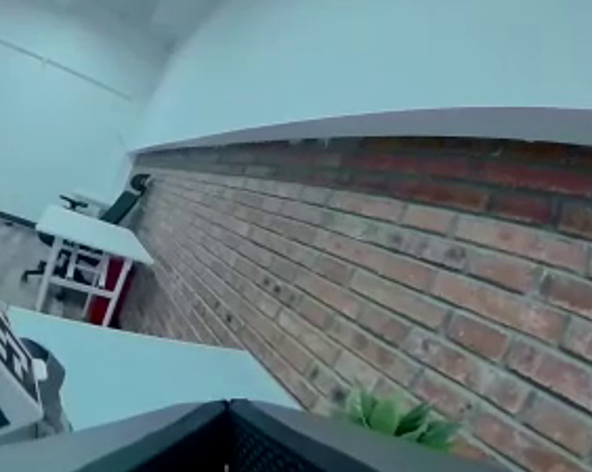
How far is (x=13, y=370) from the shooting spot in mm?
111

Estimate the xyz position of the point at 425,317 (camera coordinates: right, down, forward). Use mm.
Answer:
(253, 155, 600)

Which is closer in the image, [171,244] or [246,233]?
[246,233]

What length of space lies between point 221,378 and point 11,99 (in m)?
4.508

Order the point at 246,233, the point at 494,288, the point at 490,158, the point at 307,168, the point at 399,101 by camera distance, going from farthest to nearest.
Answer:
the point at 246,233
the point at 307,168
the point at 399,101
the point at 490,158
the point at 494,288

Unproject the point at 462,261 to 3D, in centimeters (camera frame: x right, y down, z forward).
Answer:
(31.6, 4.5, 58.5)

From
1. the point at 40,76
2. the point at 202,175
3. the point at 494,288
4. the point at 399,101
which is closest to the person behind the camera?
the point at 494,288

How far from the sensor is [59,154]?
3256 mm

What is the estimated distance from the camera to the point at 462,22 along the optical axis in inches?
23.14

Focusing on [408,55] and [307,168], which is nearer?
[408,55]

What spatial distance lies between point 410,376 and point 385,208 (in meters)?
0.379

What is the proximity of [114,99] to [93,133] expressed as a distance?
52.9cm

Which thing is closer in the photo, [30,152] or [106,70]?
[30,152]

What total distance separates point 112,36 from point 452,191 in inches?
184.09

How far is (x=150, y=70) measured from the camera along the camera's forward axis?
12.187 feet

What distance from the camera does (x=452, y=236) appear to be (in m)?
0.616

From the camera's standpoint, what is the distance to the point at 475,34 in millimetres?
557

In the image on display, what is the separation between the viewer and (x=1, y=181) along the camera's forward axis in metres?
2.900

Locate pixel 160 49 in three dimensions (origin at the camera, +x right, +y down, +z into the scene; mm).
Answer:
(-1758, -2591, 3750)

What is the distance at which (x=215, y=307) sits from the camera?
120.2cm

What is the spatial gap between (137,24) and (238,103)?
372.1 cm

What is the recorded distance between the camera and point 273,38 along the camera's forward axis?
1.305 meters

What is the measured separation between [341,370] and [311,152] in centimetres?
68.8
